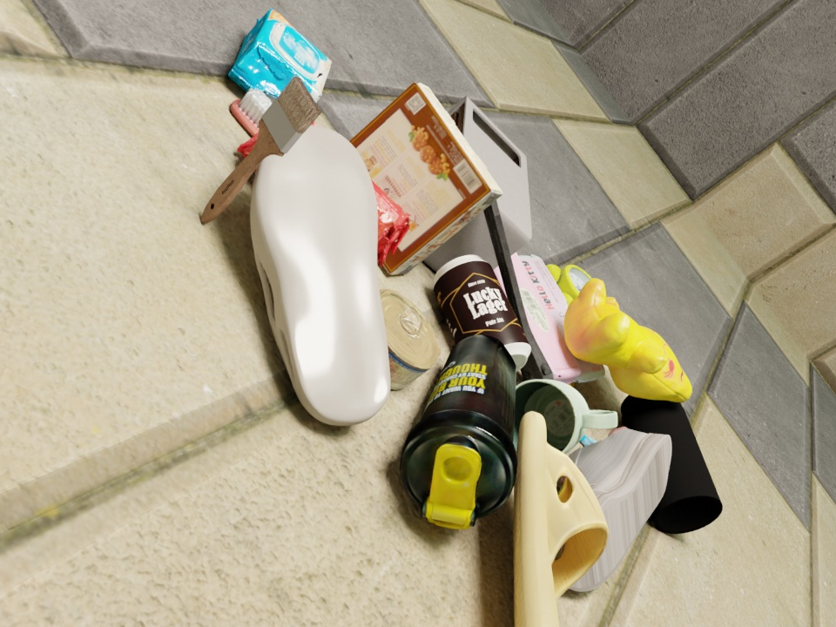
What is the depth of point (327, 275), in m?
0.641
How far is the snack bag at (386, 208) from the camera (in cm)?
77.1
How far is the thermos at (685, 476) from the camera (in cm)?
104.3
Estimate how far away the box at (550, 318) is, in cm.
102.6
